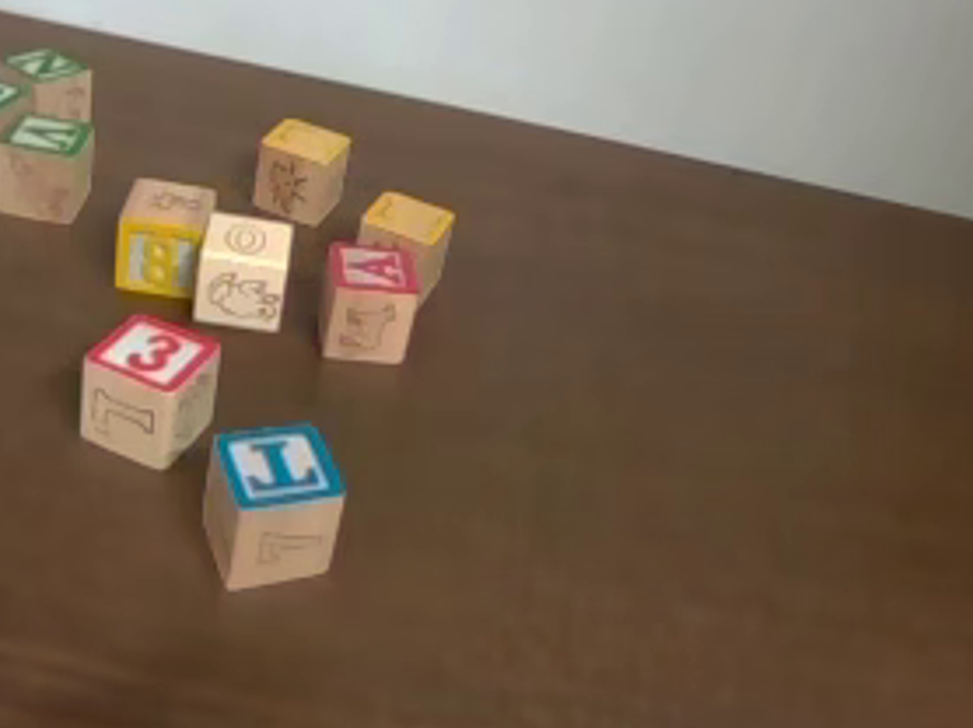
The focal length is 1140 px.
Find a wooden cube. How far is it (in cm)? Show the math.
Pixel: (274, 474)
Endpoints: (261, 431), (286, 579)
Size in pixels = √((286 − 261)² + (579 − 431)²) = 150 px
Physical size ≈ 4.1 cm
Distance = focal length × physical size / size in pixels = 1140 × 4.1 / 150 = 31.2 cm
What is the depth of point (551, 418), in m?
0.41
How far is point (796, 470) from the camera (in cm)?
41.3
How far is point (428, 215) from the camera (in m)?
0.45
